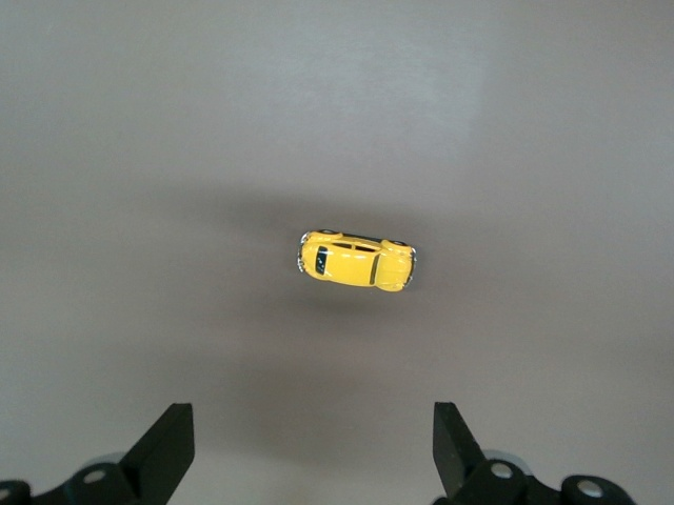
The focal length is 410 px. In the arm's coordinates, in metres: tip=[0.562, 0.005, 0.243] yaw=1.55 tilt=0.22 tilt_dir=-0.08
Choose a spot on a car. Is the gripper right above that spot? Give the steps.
Car: at (355, 261)
Going straight down, the gripper lands at: (331, 254)
Gap right in the picture ~ 0.021 m
Gap up in the picture ~ -0.007 m
Picture right, in the arm's axes = (cos(yaw), sin(yaw)) = (cos(1.55), sin(1.55)) = (0.021, 1.000)
Picture up, in the arm's axes = (-sin(yaw), cos(yaw)) = (-1.000, 0.021)
Move = gap right * picture right + gap up * picture up = 0.021 * (0.021, 1.000) + (-0.007) * (-1.000, 0.021) = (0.007, 0.021) m
New position = tip + move = (0.562, 0.005) + (0.007, 0.021) = (0.569, 0.026) m
Length of the move = sqrt(0.007**2 + 0.021**2) = 0.022 m
Lined up (within 0.02 m)? 0.022 >= 0.02, so no
